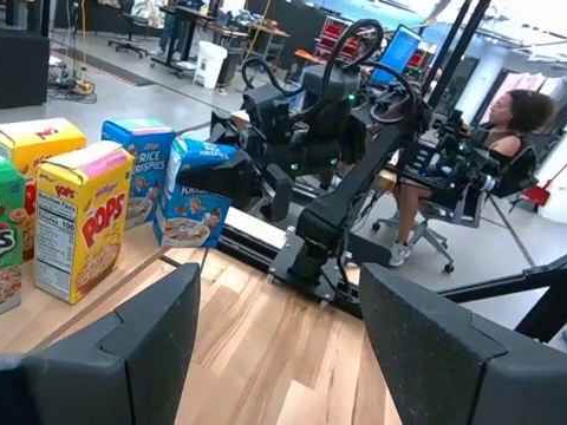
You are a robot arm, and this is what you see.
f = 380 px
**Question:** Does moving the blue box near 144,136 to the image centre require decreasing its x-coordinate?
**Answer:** no

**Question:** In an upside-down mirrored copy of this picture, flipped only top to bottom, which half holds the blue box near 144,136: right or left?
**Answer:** left

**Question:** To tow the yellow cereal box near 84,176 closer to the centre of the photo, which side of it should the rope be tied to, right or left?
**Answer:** right

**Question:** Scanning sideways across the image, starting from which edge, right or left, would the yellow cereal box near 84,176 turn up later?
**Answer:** right

